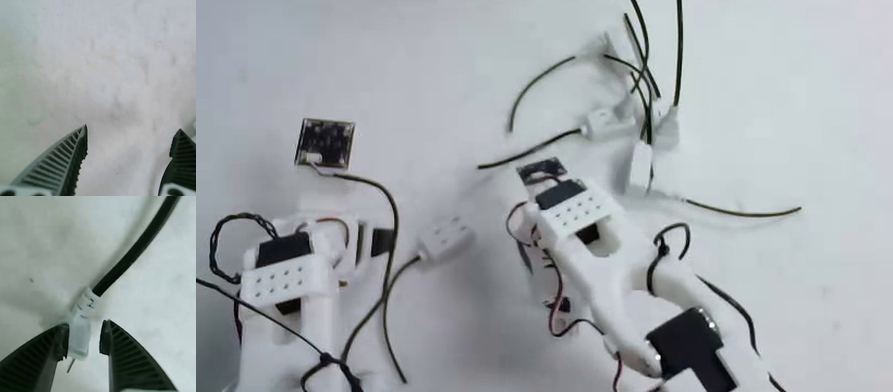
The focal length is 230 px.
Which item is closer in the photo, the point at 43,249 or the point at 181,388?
the point at 43,249

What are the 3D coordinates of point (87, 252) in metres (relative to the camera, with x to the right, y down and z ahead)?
(-0.004, -0.016, 0.091)

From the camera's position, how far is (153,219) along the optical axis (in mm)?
86

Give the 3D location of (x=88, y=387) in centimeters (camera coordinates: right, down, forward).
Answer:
(-0.7, 6.5, 16.3)

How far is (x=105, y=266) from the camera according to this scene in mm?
97

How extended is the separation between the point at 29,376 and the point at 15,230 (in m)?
0.056

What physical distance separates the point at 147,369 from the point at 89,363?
0.191 ft

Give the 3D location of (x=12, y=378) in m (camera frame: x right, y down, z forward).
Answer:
(-0.033, 0.032, 0.086)

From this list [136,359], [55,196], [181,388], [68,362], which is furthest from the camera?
[181,388]

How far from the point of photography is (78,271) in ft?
0.318

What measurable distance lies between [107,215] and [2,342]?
0.089 metres

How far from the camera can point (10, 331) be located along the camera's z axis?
119 mm

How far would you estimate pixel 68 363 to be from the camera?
14.4 cm

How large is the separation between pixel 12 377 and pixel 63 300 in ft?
0.131

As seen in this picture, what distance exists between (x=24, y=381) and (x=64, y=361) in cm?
5.8

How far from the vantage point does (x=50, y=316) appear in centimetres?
11.4

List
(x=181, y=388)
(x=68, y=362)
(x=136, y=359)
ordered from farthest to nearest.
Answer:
1. (x=181, y=388)
2. (x=68, y=362)
3. (x=136, y=359)

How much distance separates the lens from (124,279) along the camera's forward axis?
10.5 centimetres

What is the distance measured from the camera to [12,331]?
0.392 feet

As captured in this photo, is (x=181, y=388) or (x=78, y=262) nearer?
(x=78, y=262)

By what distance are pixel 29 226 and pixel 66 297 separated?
0.037m

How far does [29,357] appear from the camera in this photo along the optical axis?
0.320ft
